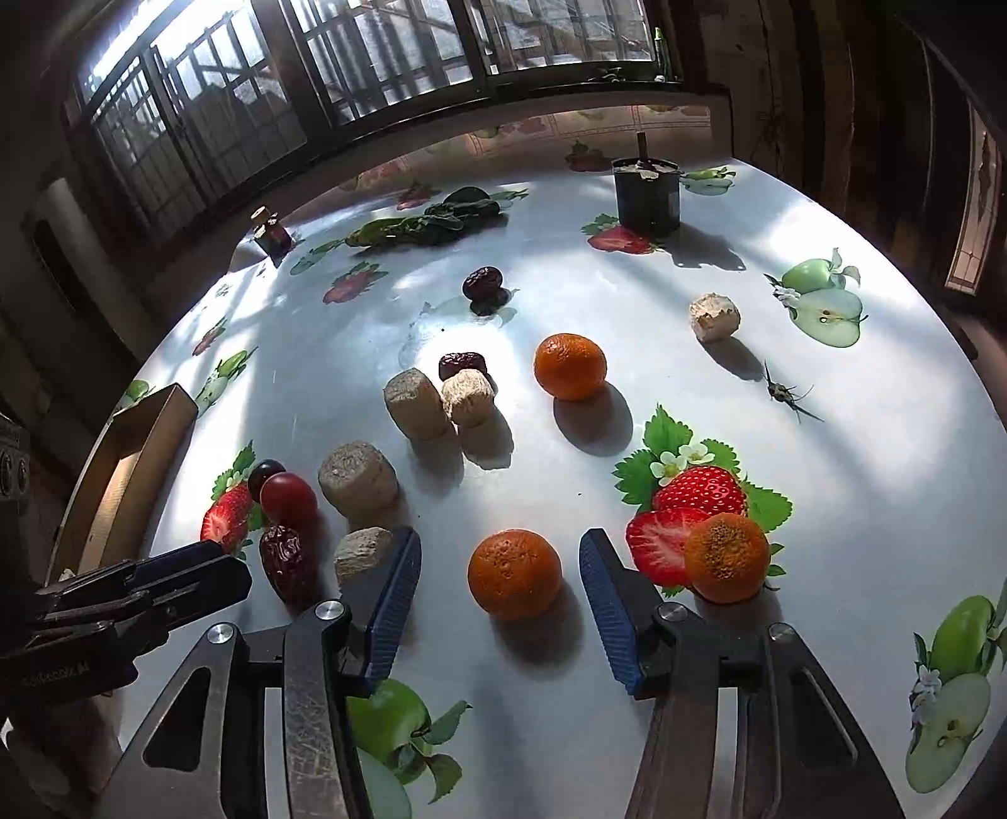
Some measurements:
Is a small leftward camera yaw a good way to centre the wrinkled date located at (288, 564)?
yes

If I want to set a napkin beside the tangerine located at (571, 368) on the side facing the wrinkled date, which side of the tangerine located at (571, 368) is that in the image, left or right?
left

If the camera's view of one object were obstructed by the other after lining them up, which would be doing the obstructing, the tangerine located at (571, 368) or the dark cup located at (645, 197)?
the tangerine

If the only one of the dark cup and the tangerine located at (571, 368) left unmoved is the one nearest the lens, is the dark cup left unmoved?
no

